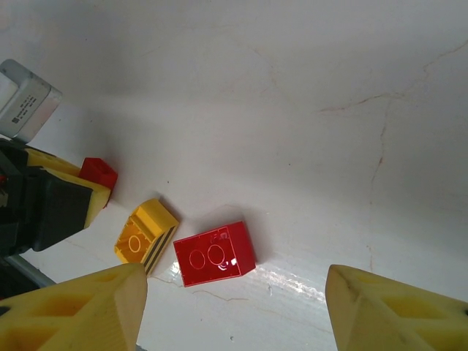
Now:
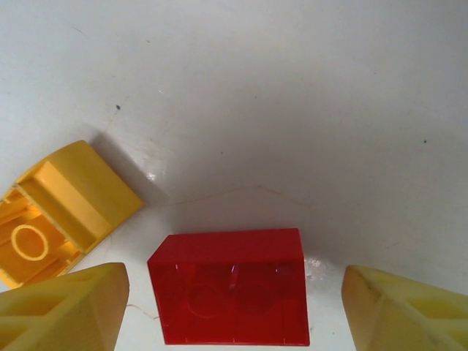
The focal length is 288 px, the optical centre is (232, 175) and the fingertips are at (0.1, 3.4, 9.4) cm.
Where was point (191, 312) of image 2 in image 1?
[192, 266]
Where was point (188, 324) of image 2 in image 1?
[192, 273]
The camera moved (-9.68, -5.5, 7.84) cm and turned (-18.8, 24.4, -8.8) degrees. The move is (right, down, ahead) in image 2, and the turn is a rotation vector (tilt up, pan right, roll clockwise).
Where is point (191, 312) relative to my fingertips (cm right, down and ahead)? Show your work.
In image 1: (192, 266)
Lens distortion: small
Corrected for the turn = (192, 266) rotated by (18.8, -24.4, 8.8) degrees = (46, 156)
Disparity in y = 156 - 312 = -156 px
Pixels from centre = 156 - 175 = -19 px
Depth = (focal length × move down - pixels from centre × move ahead) / disparity = (288 × (-5.5) - (-19) × 7.84) / (-156) = (-1584 - (-148.96)) / (-156) = -1435.04 / (-156) = 9.2 cm
Right of the camera = (x - centre x) × depth / focal length = (191 - 232) × 9.2 / 288 = -1.3 cm
Down from the camera = (y - centre y) × depth / focal length = (312 - 175) × 9.2 / 288 = 4.4 cm
Offset = (right, down, depth) - fingertips = (-1.3, 4.4, 9.2) - (0.1, 3.4, 9.4) = (-1.4, 1.0, -0.2) cm
If I closed now, would that point be between the fingertips? yes
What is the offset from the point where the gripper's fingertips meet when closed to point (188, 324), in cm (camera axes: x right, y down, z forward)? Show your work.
In image 1: (192, 273)
Lens distortion: small
Corrected for the turn = (192, 273) rotated by (18.8, -24.4, 8.8) degrees = (46, 164)
Disparity in y = 164 - 324 = -160 px
Pixels from centre = 164 - 175 = -11 px
Depth = (focal length × move down - pixels from centre × move ahead) / disparity = (288 × (-5.5) - (-11) × 7.84) / (-160) = (-1584 - (-86.24)) / (-160) = -1497.76 / (-160) = 9.4 cm
Right of the camera = (x - centre x) × depth / focal length = (188 - 232) × 9.4 / 288 = -1.4 cm
Down from the camera = (y - centre y) × depth / focal length = (324 - 175) × 9.4 / 288 = 4.9 cm
Offset = (right, down, depth) - fingertips = (-1.4, 4.9, 9.4) - (0.1, 3.4, 9.4) = (-1.5, 1.5, 0.0) cm
If I closed now, would that point be between the fingertips? maybe
